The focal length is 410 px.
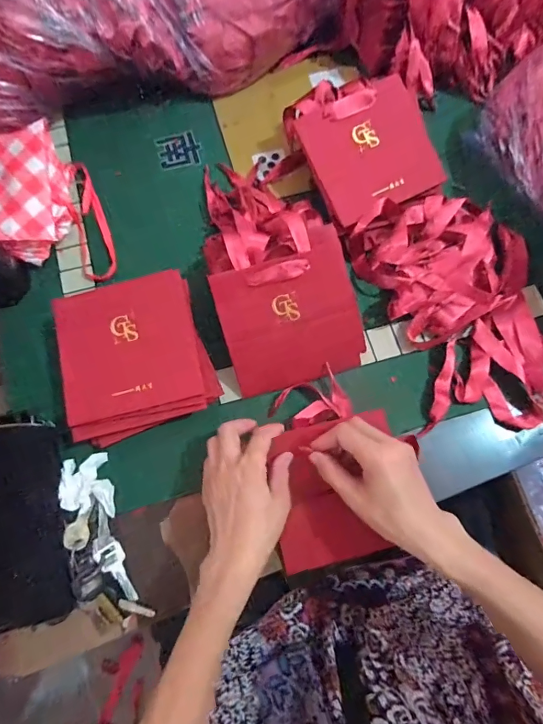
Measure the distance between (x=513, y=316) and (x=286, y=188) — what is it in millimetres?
319

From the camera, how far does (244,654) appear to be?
17.89 inches

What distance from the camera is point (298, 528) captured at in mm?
411

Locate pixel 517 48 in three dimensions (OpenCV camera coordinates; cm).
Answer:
(33.2, -42.1, 55.9)

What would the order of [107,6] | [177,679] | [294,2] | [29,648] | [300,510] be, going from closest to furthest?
[177,679], [300,510], [107,6], [294,2], [29,648]

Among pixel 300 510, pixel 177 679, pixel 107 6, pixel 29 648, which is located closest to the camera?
pixel 177 679

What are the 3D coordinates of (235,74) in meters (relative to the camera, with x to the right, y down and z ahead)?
(-0.048, -0.383, 0.553)

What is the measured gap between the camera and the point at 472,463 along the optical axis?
511 millimetres

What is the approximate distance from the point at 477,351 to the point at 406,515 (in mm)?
219

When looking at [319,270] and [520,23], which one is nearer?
[319,270]

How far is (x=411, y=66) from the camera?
1.761 feet

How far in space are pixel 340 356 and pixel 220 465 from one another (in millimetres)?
182

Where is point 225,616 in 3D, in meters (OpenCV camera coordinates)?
(-0.037, 0.205, 0.325)

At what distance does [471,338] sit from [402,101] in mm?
290

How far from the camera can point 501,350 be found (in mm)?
453

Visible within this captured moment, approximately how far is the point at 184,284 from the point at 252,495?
0.233 metres

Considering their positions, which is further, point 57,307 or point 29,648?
point 29,648

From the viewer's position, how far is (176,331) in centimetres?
42.9

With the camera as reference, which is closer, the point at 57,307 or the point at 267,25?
the point at 57,307

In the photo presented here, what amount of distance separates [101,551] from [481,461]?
446 mm

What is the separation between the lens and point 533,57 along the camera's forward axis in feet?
1.540

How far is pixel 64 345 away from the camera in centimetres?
42.6

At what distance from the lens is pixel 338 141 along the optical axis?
1.586 feet
